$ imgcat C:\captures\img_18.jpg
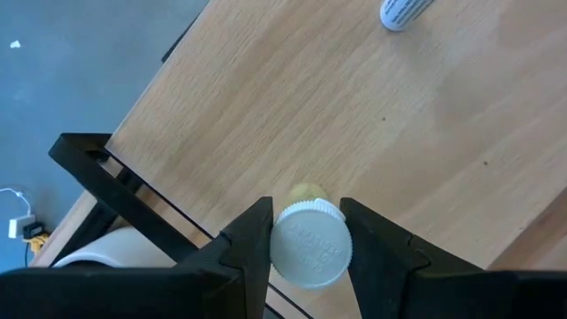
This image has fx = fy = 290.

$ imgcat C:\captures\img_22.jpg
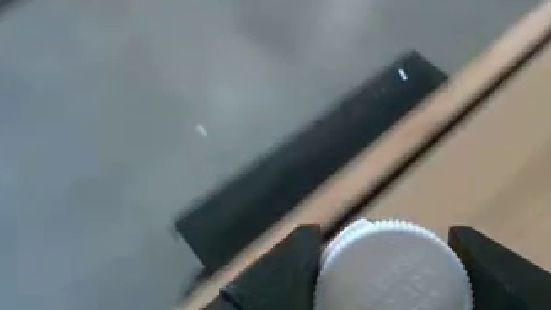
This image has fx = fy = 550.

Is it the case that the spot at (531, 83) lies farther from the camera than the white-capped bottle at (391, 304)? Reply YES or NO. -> YES
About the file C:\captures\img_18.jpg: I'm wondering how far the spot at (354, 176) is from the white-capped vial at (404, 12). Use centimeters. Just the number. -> 7.7
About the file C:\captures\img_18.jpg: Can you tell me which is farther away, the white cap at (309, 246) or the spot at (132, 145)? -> spot at (132, 145)
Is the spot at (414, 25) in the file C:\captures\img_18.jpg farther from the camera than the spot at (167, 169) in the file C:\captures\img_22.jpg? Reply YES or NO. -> NO
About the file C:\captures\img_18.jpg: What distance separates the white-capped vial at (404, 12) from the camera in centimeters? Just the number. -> 12.1
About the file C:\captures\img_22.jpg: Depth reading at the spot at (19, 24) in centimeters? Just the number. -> 157.4
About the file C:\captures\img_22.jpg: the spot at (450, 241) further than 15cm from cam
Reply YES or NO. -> NO
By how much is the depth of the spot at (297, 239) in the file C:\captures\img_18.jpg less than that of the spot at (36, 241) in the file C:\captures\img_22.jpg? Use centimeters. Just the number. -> 122.6
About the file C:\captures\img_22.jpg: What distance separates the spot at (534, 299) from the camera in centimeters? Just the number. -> 7.0
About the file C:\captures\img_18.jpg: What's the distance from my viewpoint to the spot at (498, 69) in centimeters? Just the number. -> 13.6
